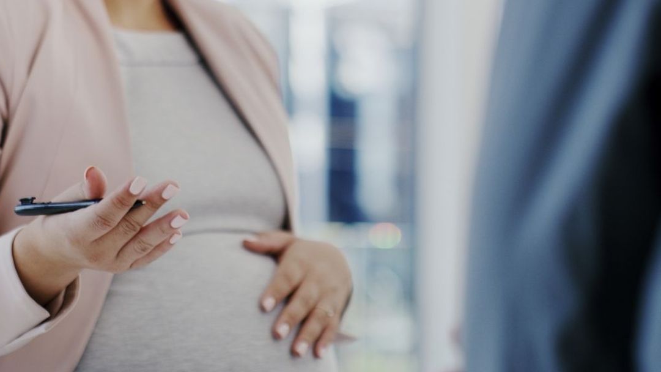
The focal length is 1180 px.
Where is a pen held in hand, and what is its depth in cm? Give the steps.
Location: (57, 207)
Edge pixels: (14, 208), (143, 202)
Size in the image = √((143 - 14)² + (208 - 202)²) = 129 px
True size ≈ 12.3 cm
Distance = focal length · true size / size in the image = 1180 · 12.3 / 129 = 112.5 cm
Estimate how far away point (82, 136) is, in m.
1.384
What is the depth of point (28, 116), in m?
1.361
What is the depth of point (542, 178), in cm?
66.3
